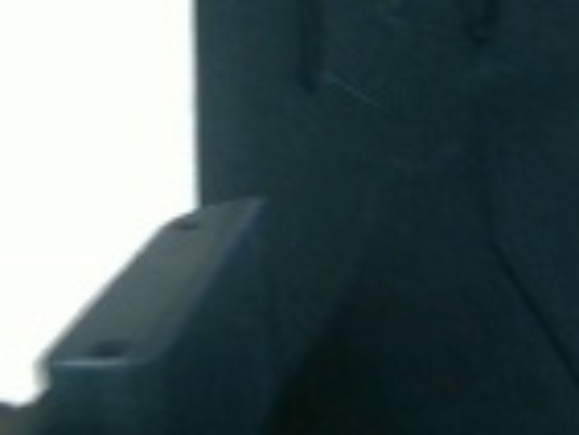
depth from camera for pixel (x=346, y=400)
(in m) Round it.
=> Estimated at 0.13m.
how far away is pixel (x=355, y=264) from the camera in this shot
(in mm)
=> The camera is 146mm from pixel (x=355, y=264).
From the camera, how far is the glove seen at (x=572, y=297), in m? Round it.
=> The depth is 0.13m.
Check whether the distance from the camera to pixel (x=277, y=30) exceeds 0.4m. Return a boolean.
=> false
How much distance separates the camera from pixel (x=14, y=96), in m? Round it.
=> Looks like 0.17m.
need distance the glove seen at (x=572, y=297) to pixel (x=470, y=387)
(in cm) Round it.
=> Approximately 2cm.
